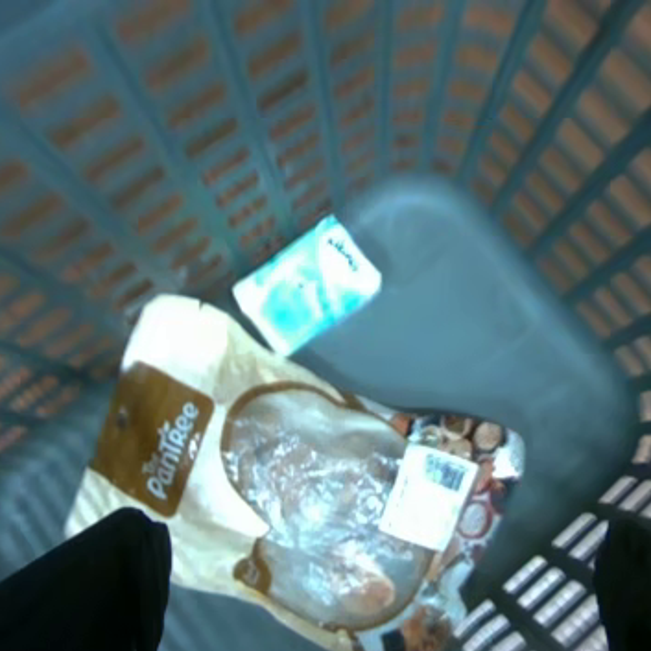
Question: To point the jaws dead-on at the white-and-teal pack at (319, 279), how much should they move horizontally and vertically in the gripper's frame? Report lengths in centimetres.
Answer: Left: 3.3 cm and down: 5.2 cm

